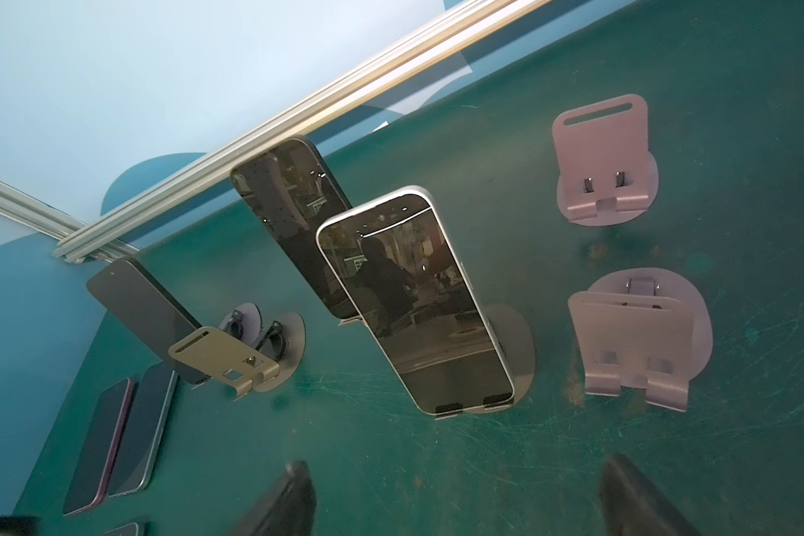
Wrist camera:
Looking down the gripper's axis, the fingertips are behind the white-edged phone by 122 millimeters.
The left-right offset of the white-edged phone with respect to the end effector is 18 millimeters to the left.
